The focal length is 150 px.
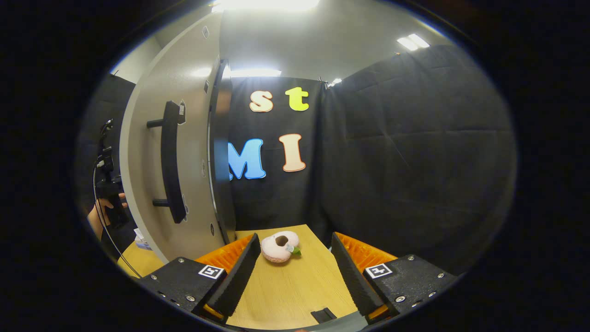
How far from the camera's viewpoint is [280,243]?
1.994 feet

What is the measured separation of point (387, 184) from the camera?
662 mm

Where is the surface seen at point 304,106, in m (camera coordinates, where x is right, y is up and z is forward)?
(0.071, 0.583, 1.105)

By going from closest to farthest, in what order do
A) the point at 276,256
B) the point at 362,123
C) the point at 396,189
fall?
the point at 276,256 → the point at 396,189 → the point at 362,123

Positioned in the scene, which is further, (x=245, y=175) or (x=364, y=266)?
(x=245, y=175)

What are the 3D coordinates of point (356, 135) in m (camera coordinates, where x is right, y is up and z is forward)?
(0.380, 0.245, 0.853)

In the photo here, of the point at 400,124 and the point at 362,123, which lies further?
the point at 362,123

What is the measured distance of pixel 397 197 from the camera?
60.8 cm

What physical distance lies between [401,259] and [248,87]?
1339 millimetres

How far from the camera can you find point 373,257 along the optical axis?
3.29 inches

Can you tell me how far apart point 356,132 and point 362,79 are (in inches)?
17.71

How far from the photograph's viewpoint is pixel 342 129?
37.42 inches

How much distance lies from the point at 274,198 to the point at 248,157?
1.202 ft

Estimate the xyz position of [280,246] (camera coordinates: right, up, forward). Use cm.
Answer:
(-6.3, -37.5, 55.0)

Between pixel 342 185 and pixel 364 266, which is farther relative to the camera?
pixel 342 185

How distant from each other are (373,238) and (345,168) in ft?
1.744

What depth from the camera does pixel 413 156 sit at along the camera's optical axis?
53.6 cm

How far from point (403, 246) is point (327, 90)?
1.401 m

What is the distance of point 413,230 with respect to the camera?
0.491 m

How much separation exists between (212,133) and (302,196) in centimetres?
80.9

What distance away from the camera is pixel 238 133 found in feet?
3.117

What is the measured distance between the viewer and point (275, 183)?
1001 millimetres

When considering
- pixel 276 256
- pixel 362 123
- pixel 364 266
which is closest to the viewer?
pixel 364 266
